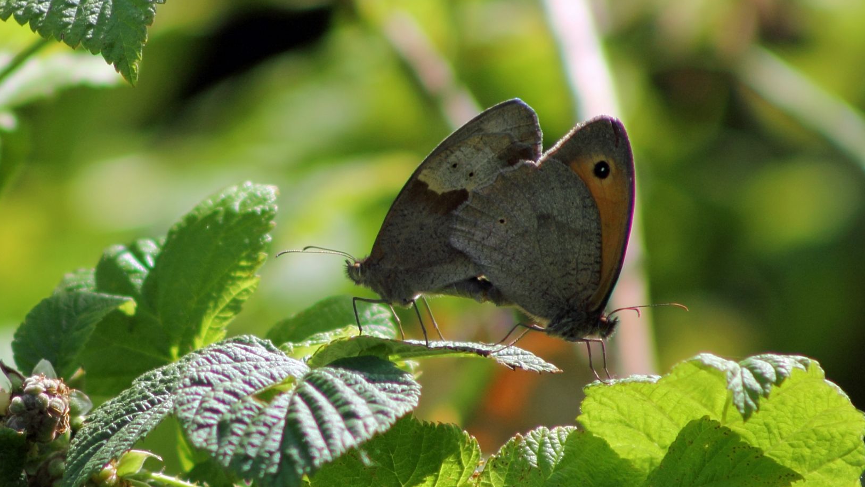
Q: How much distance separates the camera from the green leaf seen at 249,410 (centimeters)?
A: 21.4
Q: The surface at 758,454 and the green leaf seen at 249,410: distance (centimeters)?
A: 7.2
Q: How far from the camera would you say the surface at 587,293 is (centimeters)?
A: 27.5
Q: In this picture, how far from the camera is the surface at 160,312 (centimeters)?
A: 25.5
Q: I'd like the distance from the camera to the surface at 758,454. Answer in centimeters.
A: 23.0
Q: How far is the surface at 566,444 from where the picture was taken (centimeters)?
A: 23.5
